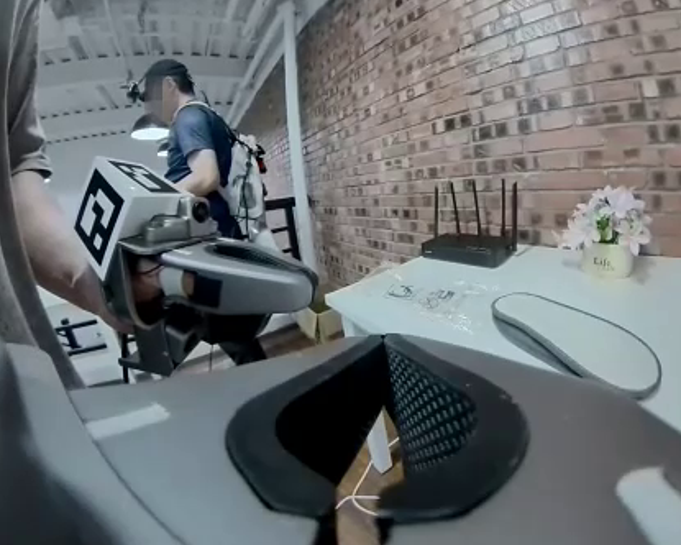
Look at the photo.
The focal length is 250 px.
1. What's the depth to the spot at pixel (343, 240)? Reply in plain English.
Close to 66.6 inches.
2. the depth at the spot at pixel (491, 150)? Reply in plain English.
Roughly 26.4 inches from the viewpoint.
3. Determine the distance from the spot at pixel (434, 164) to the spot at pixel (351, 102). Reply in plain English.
My estimate is 27.8 inches.
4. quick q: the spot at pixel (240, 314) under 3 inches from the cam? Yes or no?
No.
